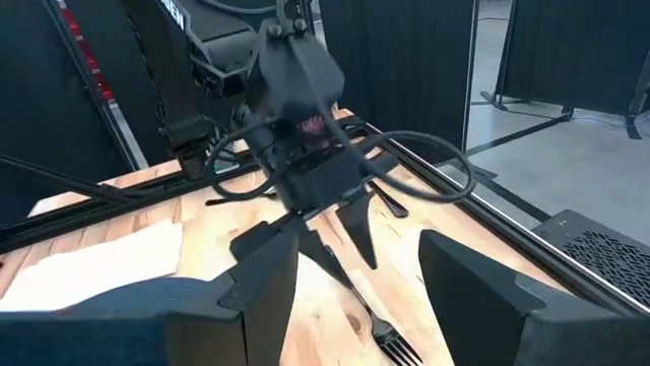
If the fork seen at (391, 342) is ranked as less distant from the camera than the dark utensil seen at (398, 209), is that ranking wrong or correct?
correct

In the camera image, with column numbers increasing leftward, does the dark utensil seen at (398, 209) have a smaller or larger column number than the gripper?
smaller

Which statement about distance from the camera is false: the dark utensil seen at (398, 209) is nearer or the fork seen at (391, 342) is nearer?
the dark utensil is nearer

